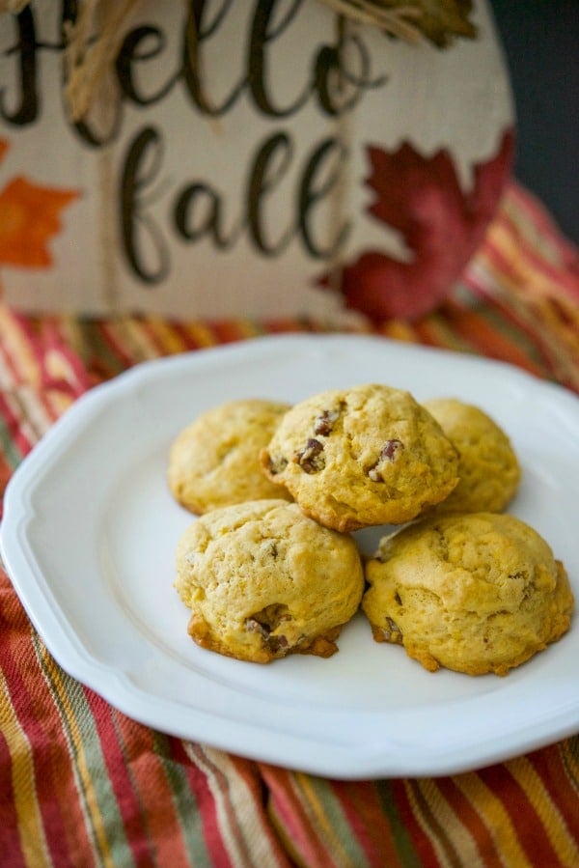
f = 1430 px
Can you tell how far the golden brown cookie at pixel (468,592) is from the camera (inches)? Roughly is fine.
17 inches.

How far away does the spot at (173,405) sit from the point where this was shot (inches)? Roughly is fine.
21 inches.

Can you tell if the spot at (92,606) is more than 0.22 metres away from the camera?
Yes.

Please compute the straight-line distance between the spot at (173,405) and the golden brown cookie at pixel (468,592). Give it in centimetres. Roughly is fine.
16 centimetres.

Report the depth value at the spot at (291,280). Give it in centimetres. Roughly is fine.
61 centimetres.

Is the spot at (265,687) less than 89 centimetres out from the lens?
Yes.

